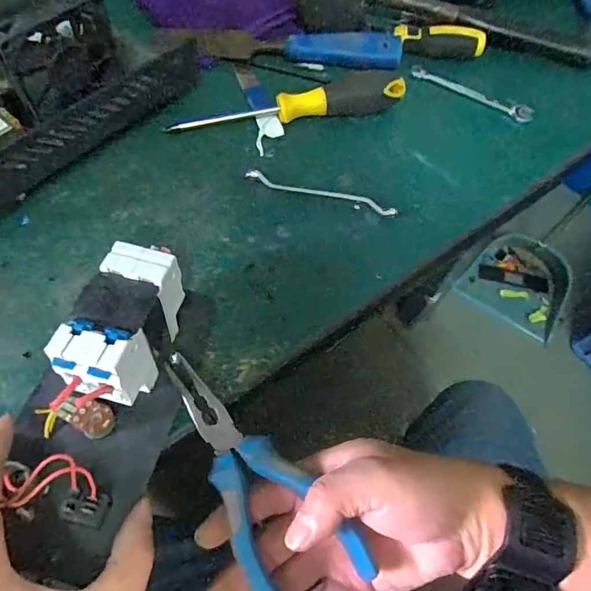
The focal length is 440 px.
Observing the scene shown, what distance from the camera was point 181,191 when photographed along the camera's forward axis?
346 millimetres

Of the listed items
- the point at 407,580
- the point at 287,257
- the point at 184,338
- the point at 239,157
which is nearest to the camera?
the point at 407,580

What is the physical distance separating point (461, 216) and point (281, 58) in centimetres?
22.7

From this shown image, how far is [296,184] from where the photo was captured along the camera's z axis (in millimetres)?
357

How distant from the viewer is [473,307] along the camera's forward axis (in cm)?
125.1

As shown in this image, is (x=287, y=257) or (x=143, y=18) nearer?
(x=287, y=257)

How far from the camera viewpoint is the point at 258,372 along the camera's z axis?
28.7 centimetres

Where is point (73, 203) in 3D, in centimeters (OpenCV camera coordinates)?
(-16.7, -6.9, 33.1)

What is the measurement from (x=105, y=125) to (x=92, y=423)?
23.2 centimetres

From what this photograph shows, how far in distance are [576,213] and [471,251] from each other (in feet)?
0.87

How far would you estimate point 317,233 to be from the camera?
0.34m

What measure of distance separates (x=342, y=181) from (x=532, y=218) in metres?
1.08

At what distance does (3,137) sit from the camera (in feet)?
1.00

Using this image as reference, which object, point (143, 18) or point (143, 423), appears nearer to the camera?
point (143, 423)

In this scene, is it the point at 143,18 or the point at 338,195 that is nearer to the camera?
the point at 338,195

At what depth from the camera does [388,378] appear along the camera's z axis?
1099 millimetres

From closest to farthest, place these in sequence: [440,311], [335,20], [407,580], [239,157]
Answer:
[407,580]
[239,157]
[335,20]
[440,311]

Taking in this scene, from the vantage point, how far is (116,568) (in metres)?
0.20

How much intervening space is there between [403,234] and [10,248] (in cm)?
28.8

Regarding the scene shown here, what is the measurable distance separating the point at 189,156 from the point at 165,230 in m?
0.07

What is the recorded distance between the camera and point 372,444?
0.804ft

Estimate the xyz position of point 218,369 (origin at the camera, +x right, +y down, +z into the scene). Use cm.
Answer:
(-5.0, 4.7, 28.3)

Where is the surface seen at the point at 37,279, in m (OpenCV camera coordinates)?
(-0.180, -0.011, 0.307)
